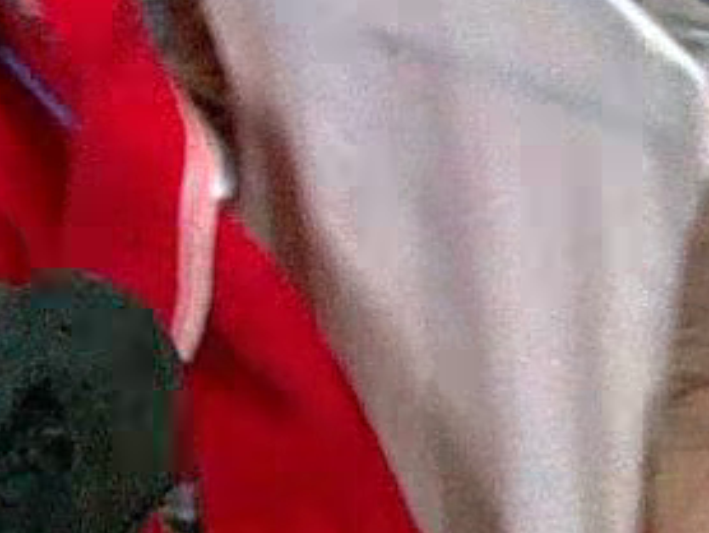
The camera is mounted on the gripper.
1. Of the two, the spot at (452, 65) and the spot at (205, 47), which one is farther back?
The spot at (205, 47).
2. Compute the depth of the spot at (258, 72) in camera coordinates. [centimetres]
42 centimeters.
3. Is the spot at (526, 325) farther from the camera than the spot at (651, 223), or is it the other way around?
The spot at (526, 325).
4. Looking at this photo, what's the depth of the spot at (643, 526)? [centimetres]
35 centimeters.
